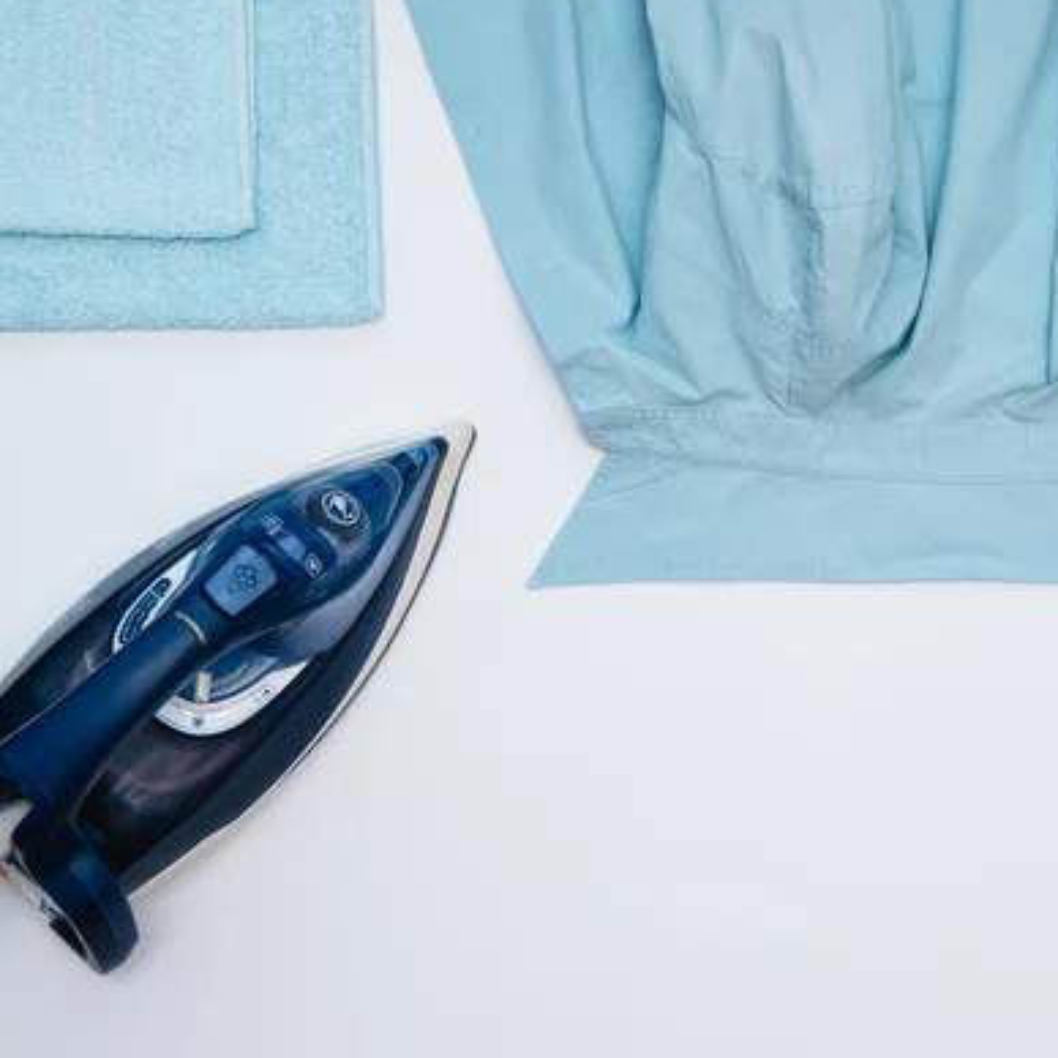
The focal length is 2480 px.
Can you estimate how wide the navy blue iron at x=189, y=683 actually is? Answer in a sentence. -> A grasp on the navy blue iron at x=189, y=683 requires a jaw opening of about 4.6 in.
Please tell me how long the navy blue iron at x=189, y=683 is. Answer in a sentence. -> In the real world, the longest dimension of the navy blue iron at x=189, y=683 is about 11.0 in.
